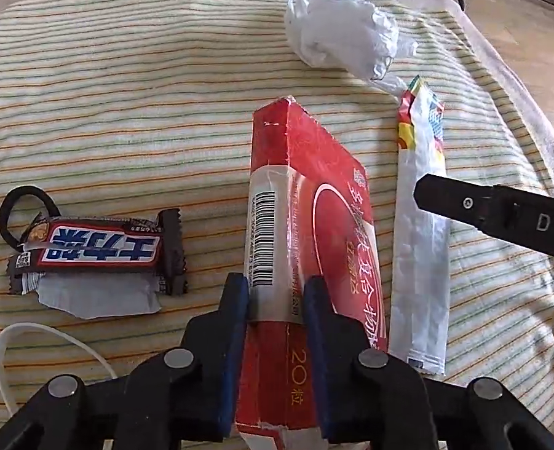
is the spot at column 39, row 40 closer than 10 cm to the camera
No.
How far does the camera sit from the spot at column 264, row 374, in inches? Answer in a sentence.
From where the picture was taken, the spot at column 264, row 374 is about 4.3 in away.
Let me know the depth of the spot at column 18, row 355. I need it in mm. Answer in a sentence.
Along the camera's viewing axis, the spot at column 18, row 355 is 143 mm out.
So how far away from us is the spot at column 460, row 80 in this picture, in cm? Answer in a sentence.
The camera is separated from the spot at column 460, row 80 by 30.2 cm.
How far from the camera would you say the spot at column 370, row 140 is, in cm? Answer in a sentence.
The camera sees the spot at column 370, row 140 at a depth of 24.1 cm.
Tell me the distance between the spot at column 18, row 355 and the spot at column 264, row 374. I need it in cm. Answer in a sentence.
Going straight from the spot at column 18, row 355 to the spot at column 264, row 374 covers 12.5 cm.
